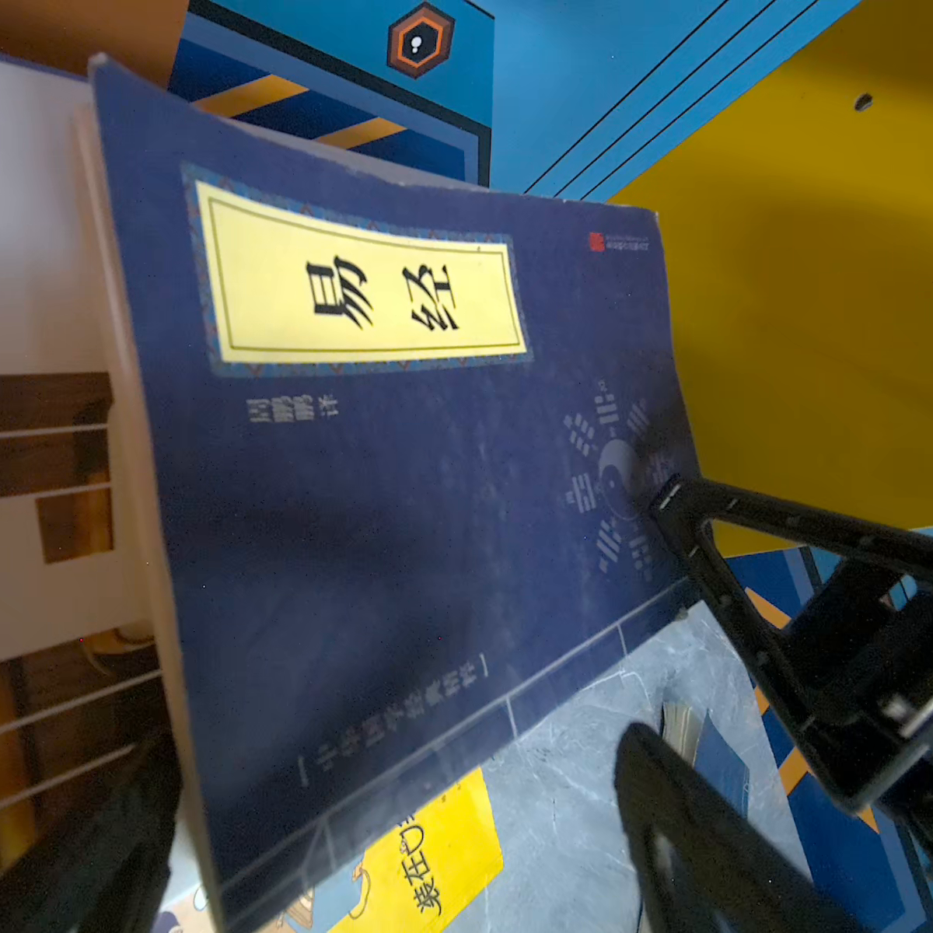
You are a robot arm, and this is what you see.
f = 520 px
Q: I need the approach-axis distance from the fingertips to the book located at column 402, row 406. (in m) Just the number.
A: 0.05
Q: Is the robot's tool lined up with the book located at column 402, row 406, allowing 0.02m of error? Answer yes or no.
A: no
